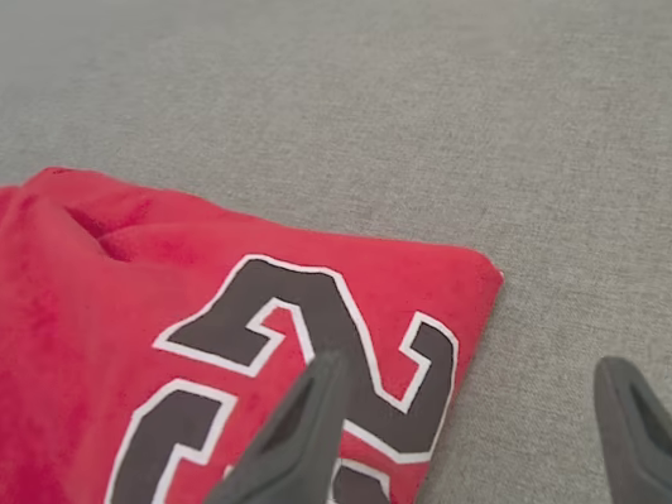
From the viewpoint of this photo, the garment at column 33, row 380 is 20 cm away.
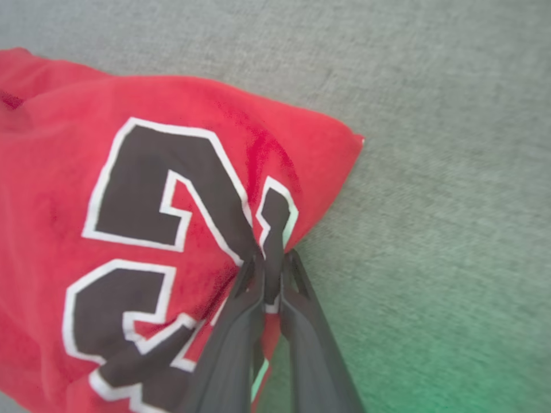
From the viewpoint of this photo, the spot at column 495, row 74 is 9 cm away.
